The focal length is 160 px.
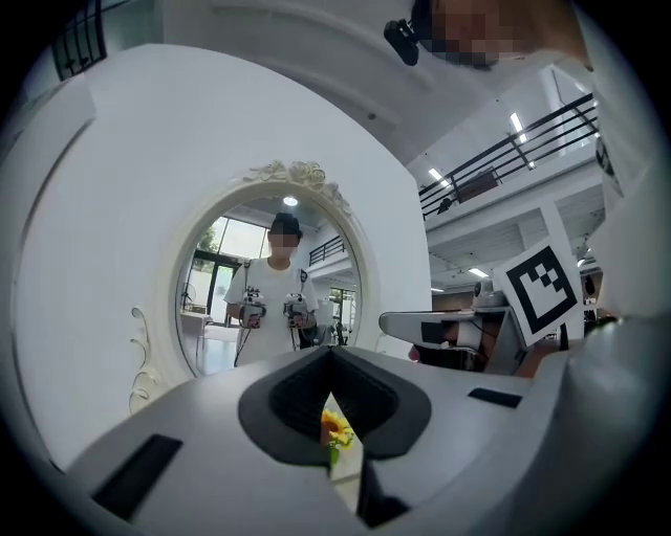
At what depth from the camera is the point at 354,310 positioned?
0.44 metres

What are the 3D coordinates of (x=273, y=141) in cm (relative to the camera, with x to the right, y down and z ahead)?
(-18.4, -38.6, 39.3)

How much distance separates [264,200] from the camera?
0.36 meters

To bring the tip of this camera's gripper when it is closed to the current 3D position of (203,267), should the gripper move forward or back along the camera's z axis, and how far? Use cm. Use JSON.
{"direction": "forward", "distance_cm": 16.7}

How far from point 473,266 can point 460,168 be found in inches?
106.93

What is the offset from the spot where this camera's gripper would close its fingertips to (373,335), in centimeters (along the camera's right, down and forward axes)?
(10.5, 13.8, 30.3)

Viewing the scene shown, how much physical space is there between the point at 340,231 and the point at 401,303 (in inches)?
13.42

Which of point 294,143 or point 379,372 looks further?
point 294,143

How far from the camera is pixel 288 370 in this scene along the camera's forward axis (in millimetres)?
70

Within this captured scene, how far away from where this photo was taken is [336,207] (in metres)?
0.43

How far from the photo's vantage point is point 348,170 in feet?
1.78

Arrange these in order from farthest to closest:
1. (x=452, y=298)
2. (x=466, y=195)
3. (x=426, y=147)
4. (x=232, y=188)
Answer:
(x=452, y=298), (x=426, y=147), (x=466, y=195), (x=232, y=188)

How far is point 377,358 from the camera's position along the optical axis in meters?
0.08

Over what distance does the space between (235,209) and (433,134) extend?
4717mm

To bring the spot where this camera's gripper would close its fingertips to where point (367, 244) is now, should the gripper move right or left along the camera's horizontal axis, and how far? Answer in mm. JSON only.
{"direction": "right", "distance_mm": 94}

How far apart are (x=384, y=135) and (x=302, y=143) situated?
4538 mm

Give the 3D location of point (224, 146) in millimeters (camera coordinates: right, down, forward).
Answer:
(-293, -330, 315)

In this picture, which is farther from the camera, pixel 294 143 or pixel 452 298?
pixel 452 298

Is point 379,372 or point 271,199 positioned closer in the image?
point 379,372

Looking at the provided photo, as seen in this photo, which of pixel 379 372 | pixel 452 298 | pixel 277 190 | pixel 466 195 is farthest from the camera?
pixel 452 298

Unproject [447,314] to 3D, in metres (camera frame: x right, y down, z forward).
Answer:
(0.101, 0.042, 0.120)

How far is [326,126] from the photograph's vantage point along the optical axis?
1.833ft

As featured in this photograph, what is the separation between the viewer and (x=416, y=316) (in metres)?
0.14

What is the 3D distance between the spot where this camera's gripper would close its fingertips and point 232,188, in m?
0.38

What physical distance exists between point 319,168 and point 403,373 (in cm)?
47.5

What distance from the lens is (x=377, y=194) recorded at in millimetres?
604

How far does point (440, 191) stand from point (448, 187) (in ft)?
0.53
